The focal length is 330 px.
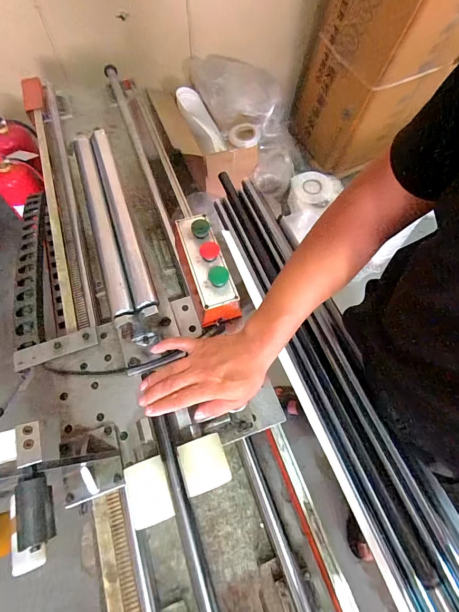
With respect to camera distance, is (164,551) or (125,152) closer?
(164,551)

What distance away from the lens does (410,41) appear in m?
1.222

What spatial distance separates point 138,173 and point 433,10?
119.7cm

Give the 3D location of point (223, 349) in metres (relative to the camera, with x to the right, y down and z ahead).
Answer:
(-0.010, 0.058, 0.473)

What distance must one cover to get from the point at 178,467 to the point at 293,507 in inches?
41.63

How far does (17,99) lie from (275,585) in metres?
2.093

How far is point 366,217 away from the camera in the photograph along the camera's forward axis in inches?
15.44

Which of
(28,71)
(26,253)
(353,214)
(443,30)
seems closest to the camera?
(353,214)

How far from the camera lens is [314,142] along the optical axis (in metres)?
1.846

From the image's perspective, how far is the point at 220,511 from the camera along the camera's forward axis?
0.673 meters

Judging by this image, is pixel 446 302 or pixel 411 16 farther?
pixel 411 16

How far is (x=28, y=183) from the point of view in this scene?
1.301 meters

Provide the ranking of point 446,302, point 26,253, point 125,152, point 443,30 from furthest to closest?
point 443,30
point 125,152
point 26,253
point 446,302

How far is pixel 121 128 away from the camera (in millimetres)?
1151

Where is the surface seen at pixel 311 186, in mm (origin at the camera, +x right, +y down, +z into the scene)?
(413, -618, 1672)

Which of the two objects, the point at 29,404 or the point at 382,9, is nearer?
the point at 29,404

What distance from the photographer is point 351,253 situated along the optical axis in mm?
422

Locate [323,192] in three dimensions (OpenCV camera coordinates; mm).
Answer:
(470, -586, 1662)

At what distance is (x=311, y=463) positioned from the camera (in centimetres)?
138.2

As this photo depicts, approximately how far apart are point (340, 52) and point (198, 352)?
1565mm

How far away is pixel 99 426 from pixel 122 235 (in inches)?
14.43

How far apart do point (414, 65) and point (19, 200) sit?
1780mm

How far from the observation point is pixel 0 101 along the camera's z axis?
58.59 inches
